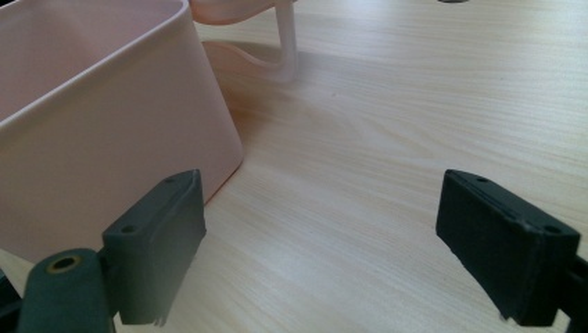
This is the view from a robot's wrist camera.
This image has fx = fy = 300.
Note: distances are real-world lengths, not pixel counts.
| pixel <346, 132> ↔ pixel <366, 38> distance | 15 cm |
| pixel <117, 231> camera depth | 7 cm |
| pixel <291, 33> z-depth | 28 cm |
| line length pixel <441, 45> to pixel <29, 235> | 35 cm |
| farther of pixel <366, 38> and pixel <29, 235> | Pixel <366, 38> |
